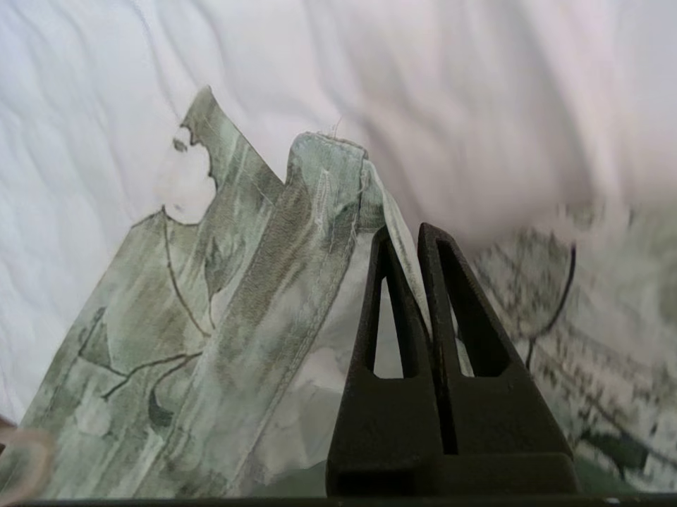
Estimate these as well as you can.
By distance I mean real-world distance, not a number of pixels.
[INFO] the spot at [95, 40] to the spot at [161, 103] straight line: 6.5 cm
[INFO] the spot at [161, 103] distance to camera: 29.6 cm
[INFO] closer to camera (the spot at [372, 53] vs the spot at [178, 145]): the spot at [372, 53]
